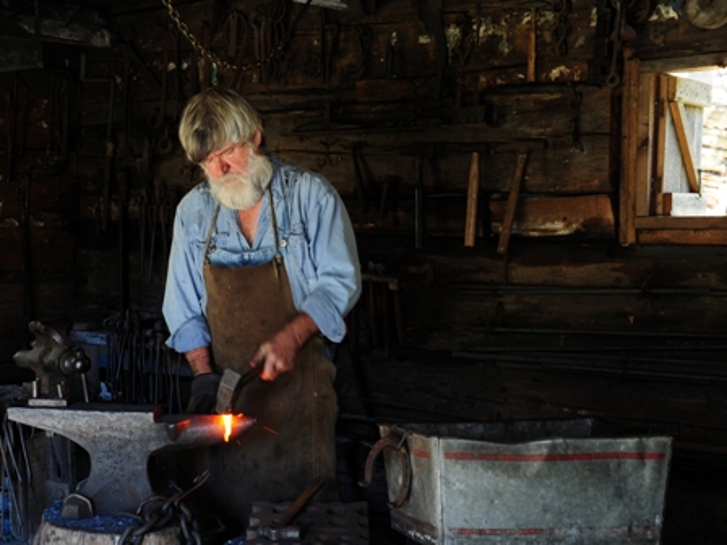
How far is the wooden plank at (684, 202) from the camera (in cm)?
463.7
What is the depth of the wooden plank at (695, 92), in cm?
468.0
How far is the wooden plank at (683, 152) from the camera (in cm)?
463.3
